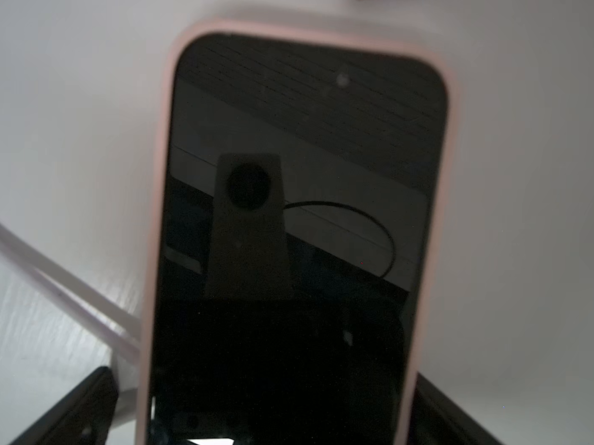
I'm trying to figure out if the surface at column 558, row 317 or the surface at column 90, row 419 is closer to the camera. Which? -> It looks like the surface at column 90, row 419 is nearer.
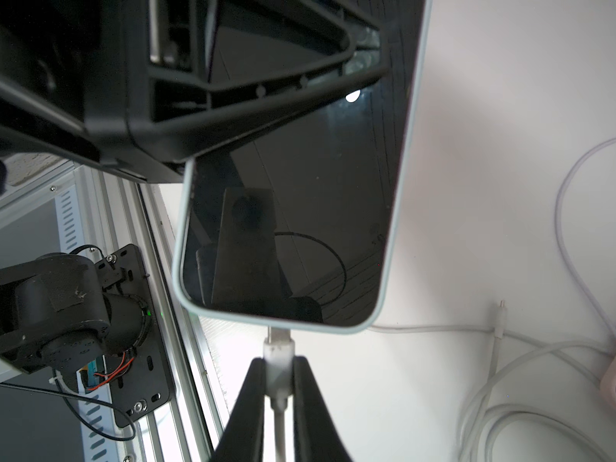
I'm trying to figure out if the surface at column 109, row 129 or the spare plug near column 499, row 316 is closer to the camera. Which? -> It looks like the surface at column 109, row 129 is nearer.
